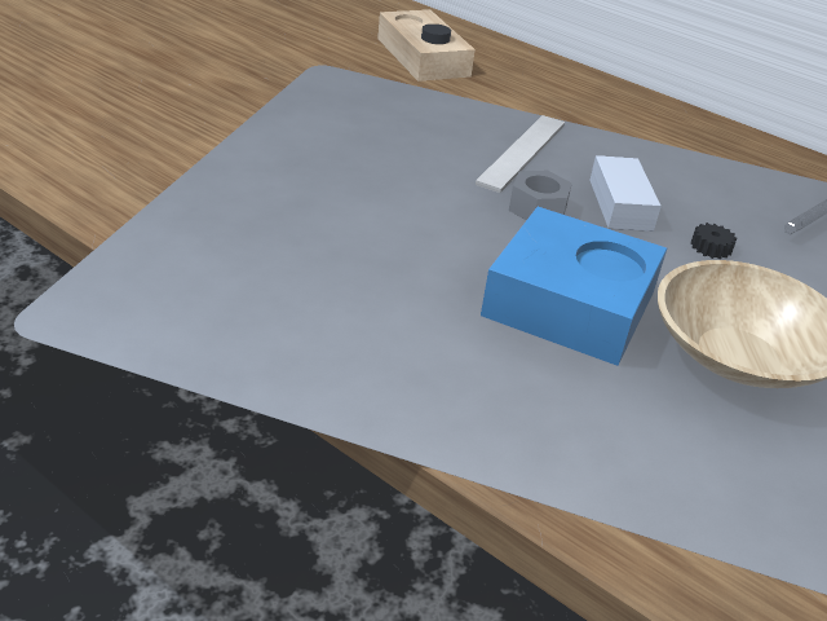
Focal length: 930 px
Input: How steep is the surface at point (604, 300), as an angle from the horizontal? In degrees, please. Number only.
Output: 1
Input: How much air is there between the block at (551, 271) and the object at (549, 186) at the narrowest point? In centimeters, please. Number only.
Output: 3.4
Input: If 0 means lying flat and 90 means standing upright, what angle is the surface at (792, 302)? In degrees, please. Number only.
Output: 51
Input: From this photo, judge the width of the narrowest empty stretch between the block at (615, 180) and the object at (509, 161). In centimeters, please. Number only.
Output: 4.9
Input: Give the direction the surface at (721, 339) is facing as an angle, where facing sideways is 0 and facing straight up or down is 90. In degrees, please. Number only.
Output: 90
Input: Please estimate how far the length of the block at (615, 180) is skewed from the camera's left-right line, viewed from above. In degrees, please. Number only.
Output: 88
